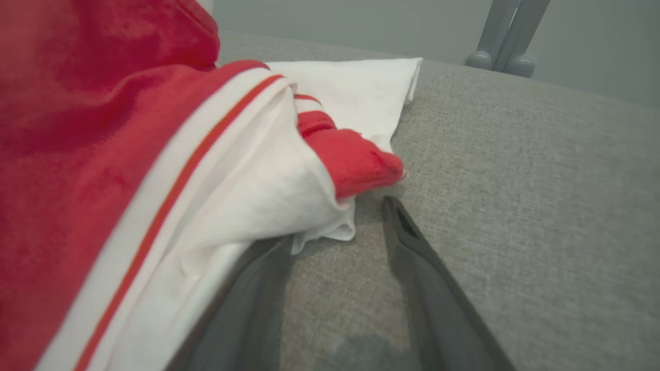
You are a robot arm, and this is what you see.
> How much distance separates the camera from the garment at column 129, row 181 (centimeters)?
8.0
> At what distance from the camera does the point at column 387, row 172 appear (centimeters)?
8.1
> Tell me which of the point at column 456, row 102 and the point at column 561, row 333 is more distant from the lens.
point at column 456, row 102
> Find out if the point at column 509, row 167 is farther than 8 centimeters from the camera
Yes
